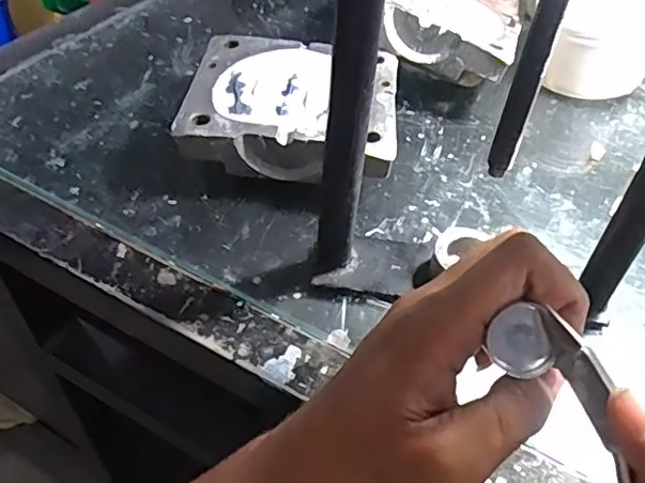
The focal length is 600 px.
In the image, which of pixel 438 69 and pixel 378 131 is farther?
pixel 438 69

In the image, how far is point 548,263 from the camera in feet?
0.660

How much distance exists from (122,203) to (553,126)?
11.88 inches

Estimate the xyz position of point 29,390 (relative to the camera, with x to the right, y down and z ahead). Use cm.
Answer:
(-41.3, 21.1, 87.9)

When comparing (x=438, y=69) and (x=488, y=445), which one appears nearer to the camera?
(x=488, y=445)

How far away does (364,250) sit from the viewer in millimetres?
333

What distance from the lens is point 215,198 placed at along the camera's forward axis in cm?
36.4

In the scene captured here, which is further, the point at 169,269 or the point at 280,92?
the point at 280,92

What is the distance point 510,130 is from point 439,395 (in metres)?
0.117

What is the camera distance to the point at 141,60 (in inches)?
17.90

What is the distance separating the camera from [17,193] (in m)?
0.360

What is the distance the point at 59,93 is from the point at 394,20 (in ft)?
0.764

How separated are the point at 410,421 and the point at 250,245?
0.167 m

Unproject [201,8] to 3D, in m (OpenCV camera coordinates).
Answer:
(-0.102, -0.199, 0.519)

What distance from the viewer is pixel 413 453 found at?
0.195 m

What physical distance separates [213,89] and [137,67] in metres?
0.108

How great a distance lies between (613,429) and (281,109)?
257 mm

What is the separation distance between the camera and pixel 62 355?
0.450 m

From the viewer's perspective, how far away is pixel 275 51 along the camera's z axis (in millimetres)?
402

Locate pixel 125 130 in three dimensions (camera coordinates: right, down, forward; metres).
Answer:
(-0.128, -0.072, 0.403)

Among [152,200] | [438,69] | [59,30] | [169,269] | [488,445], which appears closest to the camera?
[488,445]

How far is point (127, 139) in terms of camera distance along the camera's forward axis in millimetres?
397

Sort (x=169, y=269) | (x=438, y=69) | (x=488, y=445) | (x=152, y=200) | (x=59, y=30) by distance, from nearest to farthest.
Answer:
(x=488, y=445), (x=169, y=269), (x=152, y=200), (x=438, y=69), (x=59, y=30)
